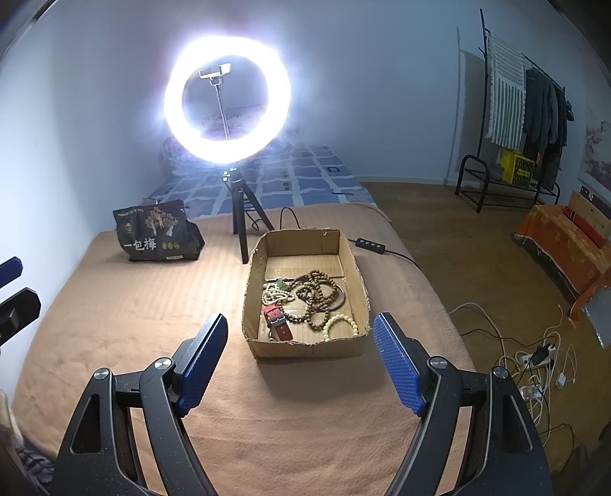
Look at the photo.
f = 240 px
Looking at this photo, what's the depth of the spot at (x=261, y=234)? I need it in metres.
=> Looks like 0.600 metres.
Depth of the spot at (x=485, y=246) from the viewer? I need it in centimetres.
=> I'd say 105.1 centimetres.
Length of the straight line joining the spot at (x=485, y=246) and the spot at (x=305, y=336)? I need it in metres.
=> The distance is about 1.292 metres.
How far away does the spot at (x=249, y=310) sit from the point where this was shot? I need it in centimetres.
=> The camera is 33.9 centimetres from the spot at (x=249, y=310).
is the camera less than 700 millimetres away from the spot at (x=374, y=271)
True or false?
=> True.
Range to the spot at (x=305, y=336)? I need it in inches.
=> The spot at (x=305, y=336) sits about 13.5 inches away.
